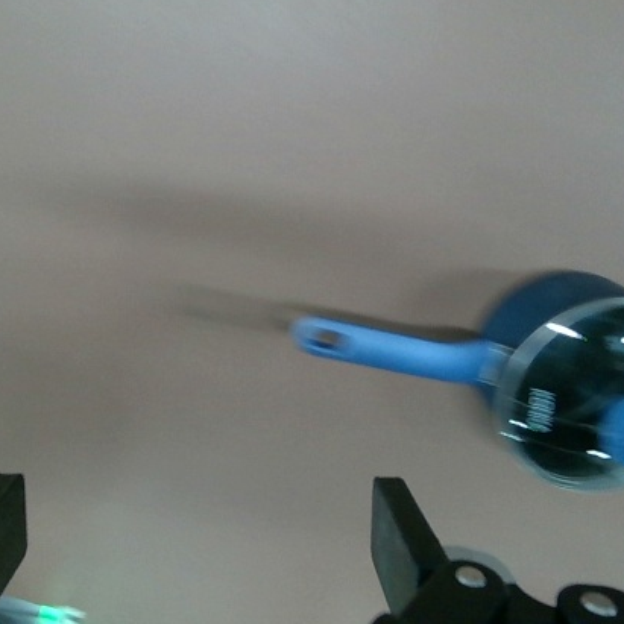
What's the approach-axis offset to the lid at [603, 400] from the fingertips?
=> ~278 mm
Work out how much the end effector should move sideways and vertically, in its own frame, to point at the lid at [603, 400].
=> Right: 289 mm, then down: 65 mm
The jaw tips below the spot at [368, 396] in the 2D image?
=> Yes
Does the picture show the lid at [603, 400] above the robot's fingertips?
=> Yes
